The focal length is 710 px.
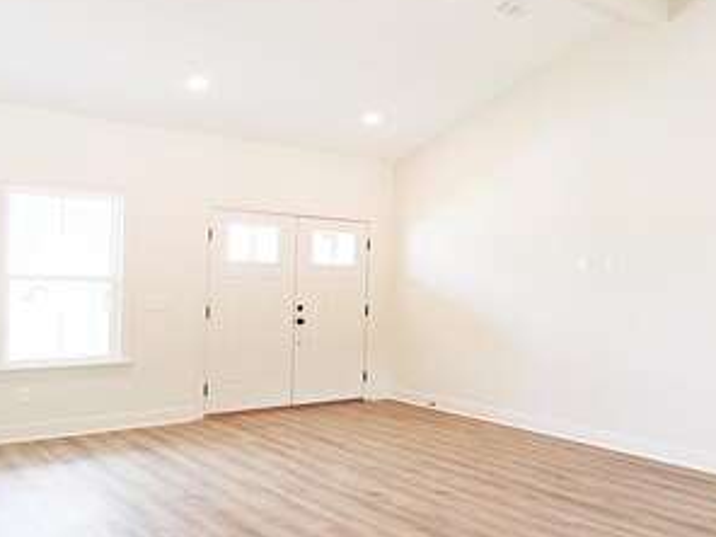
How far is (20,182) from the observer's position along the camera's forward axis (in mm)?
6483

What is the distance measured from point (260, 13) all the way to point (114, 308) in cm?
310

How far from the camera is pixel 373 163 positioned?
8.55 meters

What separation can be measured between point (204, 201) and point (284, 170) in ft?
3.18

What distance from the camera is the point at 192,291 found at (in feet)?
23.9

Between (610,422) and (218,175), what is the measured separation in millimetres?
4511

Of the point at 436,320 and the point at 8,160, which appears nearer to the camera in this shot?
the point at 8,160

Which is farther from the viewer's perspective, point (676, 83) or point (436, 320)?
point (436, 320)

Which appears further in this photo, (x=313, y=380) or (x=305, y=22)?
(x=313, y=380)

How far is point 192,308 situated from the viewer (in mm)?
7275

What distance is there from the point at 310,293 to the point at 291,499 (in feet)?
12.2

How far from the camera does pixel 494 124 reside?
716cm

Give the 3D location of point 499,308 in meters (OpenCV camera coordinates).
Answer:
(1.45, 0.40, 6.99)

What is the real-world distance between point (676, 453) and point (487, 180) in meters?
3.32

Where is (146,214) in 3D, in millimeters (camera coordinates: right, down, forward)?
(-1910, -500, 7058)

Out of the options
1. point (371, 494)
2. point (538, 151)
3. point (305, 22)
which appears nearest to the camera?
point (371, 494)

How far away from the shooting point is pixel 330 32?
5.67 metres

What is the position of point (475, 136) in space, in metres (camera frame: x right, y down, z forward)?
(1.27, -1.39, 7.41)

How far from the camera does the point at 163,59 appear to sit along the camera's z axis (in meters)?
5.89

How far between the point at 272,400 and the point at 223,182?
2339 millimetres

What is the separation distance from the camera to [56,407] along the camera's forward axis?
6607mm

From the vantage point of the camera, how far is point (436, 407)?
7.76 m

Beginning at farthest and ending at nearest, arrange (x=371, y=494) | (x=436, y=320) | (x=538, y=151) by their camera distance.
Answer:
(x=436, y=320)
(x=538, y=151)
(x=371, y=494)
